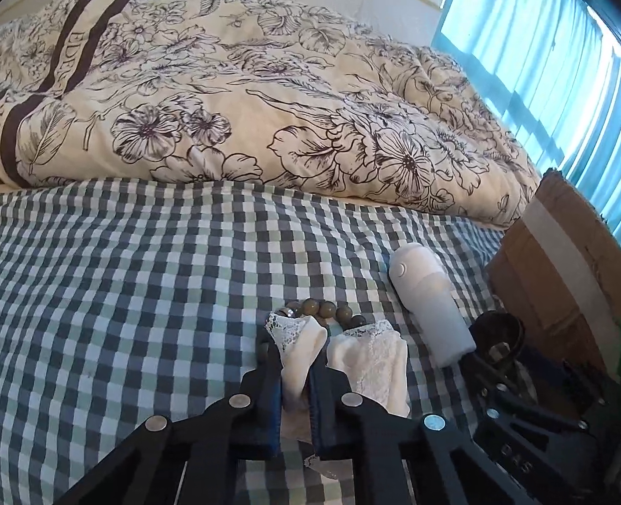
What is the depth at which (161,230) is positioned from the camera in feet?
0.641

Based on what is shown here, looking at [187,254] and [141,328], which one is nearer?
[141,328]

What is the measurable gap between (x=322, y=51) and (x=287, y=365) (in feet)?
1.672

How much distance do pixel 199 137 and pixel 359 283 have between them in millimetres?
190

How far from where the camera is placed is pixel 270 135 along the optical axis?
24.1 cm

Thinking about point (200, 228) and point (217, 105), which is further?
point (217, 105)

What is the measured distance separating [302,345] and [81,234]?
0.211 meters

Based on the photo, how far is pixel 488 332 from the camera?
0.177 meters

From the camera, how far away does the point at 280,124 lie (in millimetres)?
245

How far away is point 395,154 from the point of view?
280mm

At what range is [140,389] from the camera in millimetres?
110

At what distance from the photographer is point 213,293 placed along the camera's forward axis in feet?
0.552

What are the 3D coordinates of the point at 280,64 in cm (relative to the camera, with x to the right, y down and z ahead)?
(-3.9, -28.7, 33.7)

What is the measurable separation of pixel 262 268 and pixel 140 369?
109 mm

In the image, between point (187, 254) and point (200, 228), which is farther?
point (200, 228)

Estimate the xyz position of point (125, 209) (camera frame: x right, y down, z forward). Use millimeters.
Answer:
(-164, -42, 200)

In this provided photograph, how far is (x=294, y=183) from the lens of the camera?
261mm

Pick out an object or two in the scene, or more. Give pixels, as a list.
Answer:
- bead bracelet (315,310)
